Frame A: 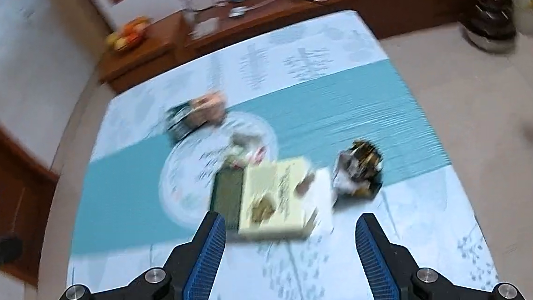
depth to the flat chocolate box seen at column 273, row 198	365 mm
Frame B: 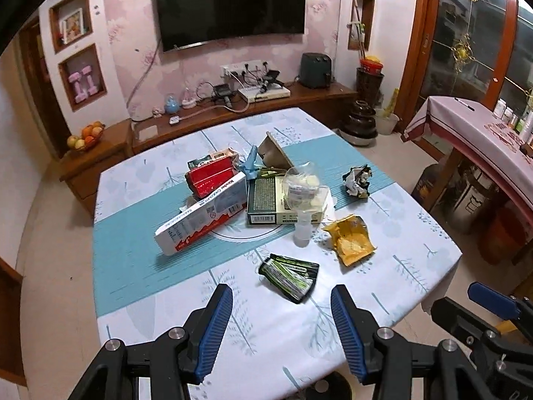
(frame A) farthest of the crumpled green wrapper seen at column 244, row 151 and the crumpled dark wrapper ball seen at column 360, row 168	the crumpled green wrapper
